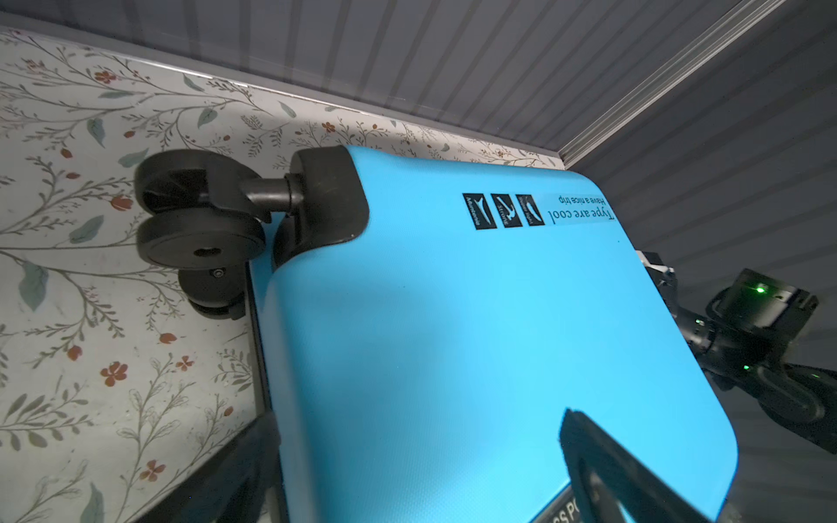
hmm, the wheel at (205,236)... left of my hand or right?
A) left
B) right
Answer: A
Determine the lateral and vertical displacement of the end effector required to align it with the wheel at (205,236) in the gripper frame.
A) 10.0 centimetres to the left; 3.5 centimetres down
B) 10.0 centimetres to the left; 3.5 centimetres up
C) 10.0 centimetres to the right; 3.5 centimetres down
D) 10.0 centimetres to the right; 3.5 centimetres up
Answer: B
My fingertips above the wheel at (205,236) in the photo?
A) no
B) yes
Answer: A
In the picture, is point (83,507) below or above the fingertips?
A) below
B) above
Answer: A
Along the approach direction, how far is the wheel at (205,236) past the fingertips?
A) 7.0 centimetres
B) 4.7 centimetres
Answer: A
